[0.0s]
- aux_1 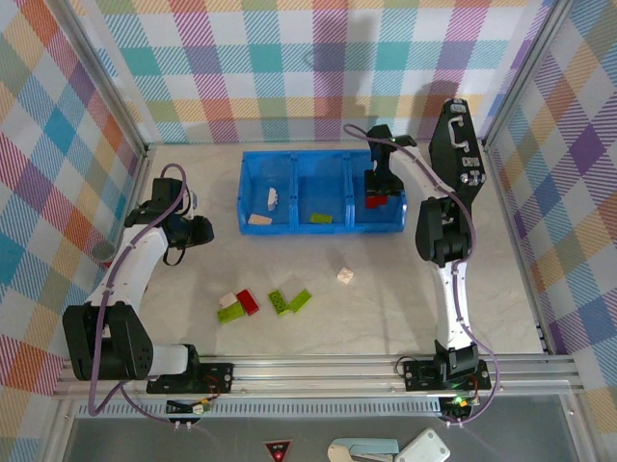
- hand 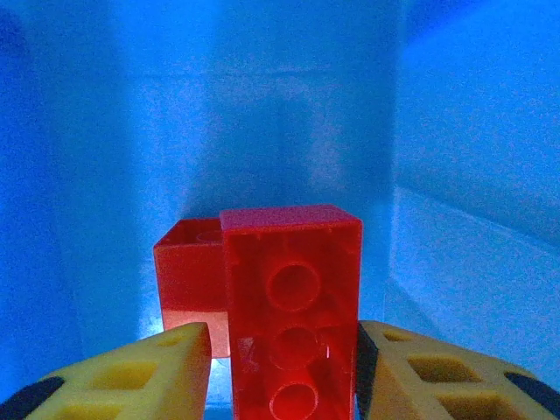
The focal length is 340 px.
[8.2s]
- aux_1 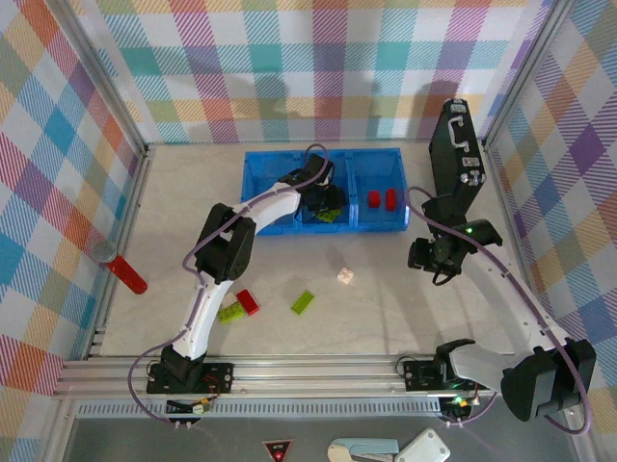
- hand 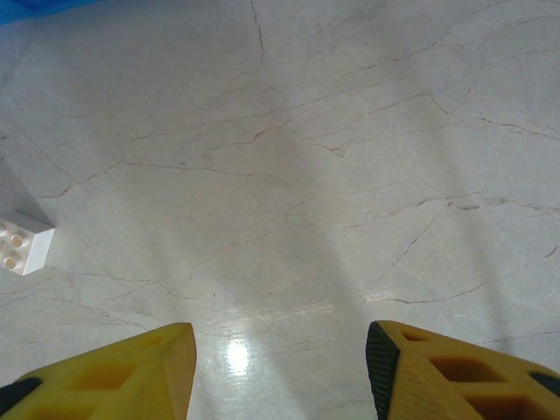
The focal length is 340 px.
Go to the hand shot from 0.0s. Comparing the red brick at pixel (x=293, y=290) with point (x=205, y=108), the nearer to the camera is the red brick at pixel (x=293, y=290).
